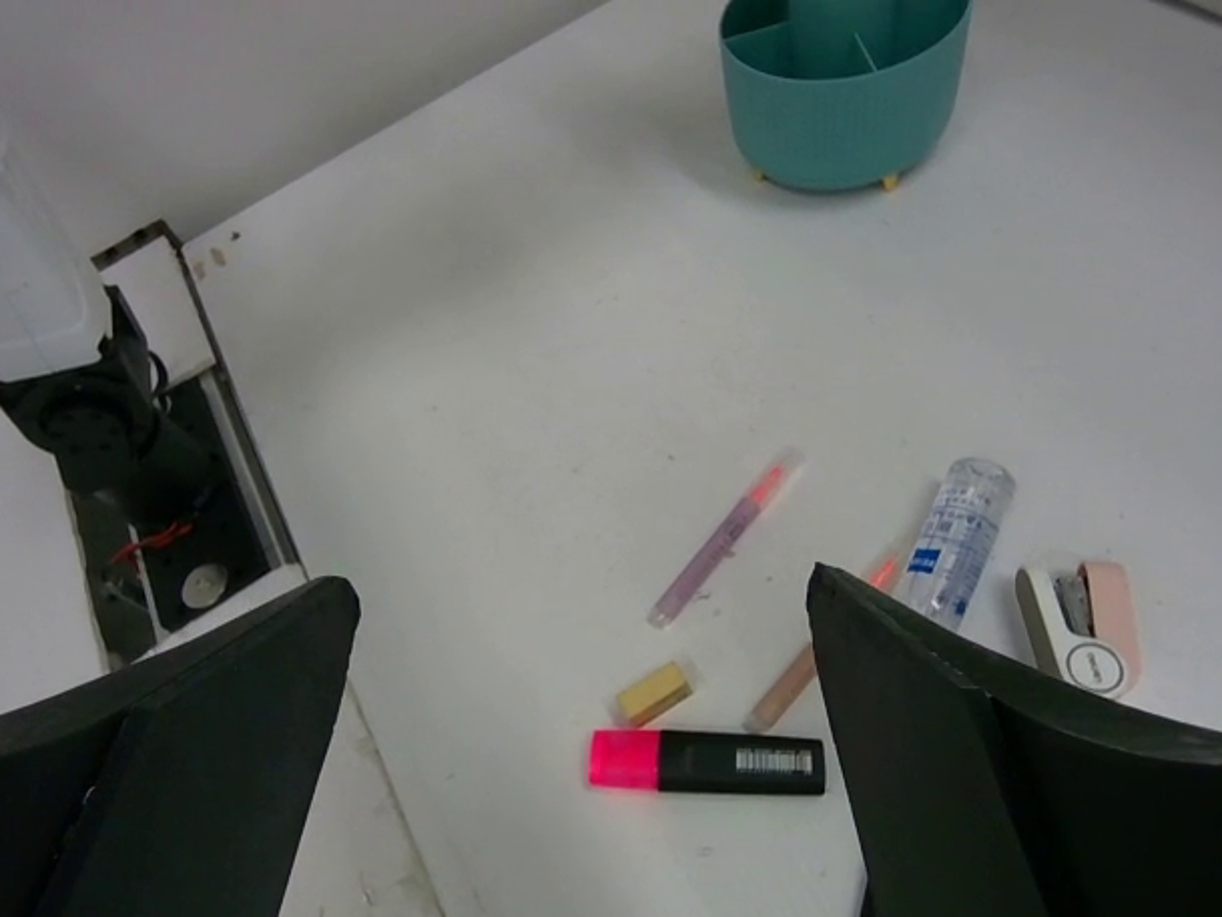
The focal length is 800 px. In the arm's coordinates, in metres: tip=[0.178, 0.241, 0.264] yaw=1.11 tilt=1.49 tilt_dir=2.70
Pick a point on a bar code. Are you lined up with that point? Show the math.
Bar code: at (753, 761)
Spot straight below the gripper: (722, 843)
Offset right in the picture ≈ 0.018 m
Offset up in the picture ≈ 0.030 m
Picture right, in the arm's axes = (cos(yaw), sin(yaw)) = (cos(1.11), sin(1.11)) = (0.445, 0.896)
Picture up, in the arm's axes = (-sin(yaw), cos(yaw)) = (-0.896, 0.445)
Move = offset right * picture right + offset up * picture up = 0.018 * (0.445, 0.896) + 0.030 * (-0.896, 0.445) = (-0.019, 0.029) m
New position = tip + move = (0.178, 0.241) + (-0.019, 0.029) = (0.159, 0.270) m
Distance to move = sqrt((-0.019)^2 + 0.029^2) = 0.035 m
Lined up (within 0.02 m)? 0.035 >= 0.02, so no
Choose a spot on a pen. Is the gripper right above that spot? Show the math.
Pen: at (779, 472)
Spot straight below the gripper: (722, 843)
Offset right in the picture ≈ 0.048 m
Offset up in the picture ≈ 0.184 m
Picture right, in the arm's axes = (cos(yaw), sin(yaw)) = (cos(1.11), sin(1.11)) = (0.445, 0.896)
Picture up, in the arm's axes = (-sin(yaw), cos(yaw)) = (-0.896, 0.445)
Move = offset right * picture right + offset up * picture up = 0.048 * (0.445, 0.896) + 0.184 * (-0.896, 0.445) = (-0.144, 0.125) m
New position = tip + move = (0.178, 0.241) + (-0.144, 0.125) = (0.034, 0.366) m
Distance to move = sqrt((-0.144)^2 + 0.125^2) = 0.191 m
Lined up (within 0.02 m)? 0.191 >= 0.02, so no
